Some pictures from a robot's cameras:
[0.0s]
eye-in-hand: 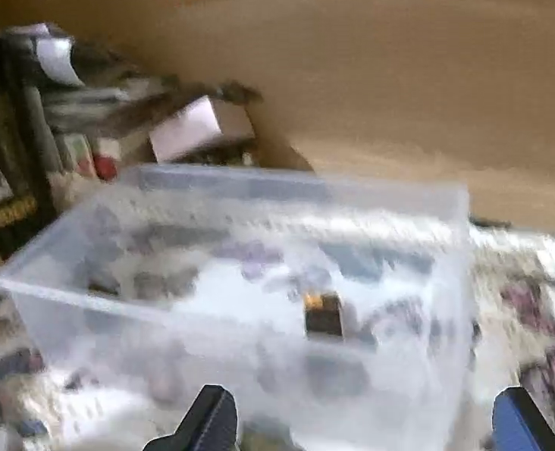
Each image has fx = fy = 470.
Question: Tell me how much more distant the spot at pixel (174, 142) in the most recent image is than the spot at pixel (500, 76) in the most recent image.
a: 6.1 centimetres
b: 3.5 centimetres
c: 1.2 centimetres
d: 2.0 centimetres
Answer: a

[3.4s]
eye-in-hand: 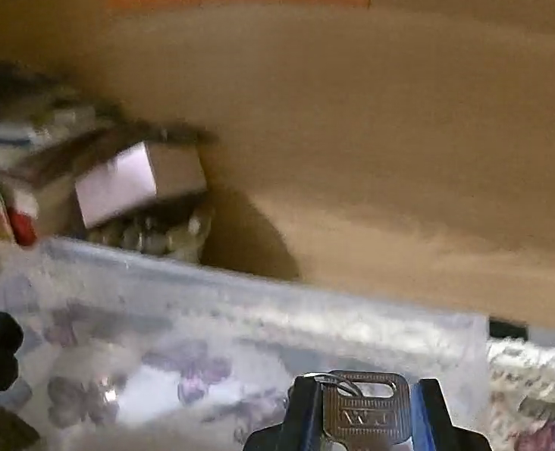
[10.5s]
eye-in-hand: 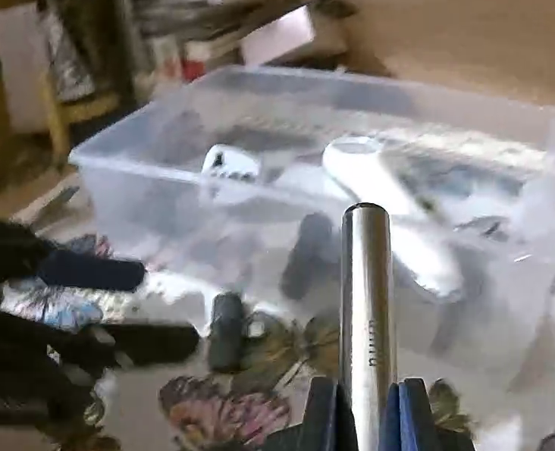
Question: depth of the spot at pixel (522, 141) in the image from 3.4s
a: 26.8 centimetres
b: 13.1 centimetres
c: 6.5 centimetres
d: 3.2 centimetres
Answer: a

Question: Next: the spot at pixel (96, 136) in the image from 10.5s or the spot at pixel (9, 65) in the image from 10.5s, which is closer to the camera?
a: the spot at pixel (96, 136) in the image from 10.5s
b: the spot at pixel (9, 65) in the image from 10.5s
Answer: a

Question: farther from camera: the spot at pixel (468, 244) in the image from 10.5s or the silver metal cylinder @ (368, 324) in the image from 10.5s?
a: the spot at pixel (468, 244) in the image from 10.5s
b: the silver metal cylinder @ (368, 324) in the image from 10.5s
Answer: a

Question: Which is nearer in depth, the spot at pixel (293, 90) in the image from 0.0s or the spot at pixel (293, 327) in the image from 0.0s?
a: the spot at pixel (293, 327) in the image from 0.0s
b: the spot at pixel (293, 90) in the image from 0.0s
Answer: a

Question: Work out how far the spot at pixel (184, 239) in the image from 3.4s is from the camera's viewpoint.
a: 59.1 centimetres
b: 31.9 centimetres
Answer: b

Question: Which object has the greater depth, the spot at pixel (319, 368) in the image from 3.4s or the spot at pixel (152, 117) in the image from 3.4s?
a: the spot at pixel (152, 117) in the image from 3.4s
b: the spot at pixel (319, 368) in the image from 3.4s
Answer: a

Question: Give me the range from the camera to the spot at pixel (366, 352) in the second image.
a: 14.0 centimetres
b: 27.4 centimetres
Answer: b

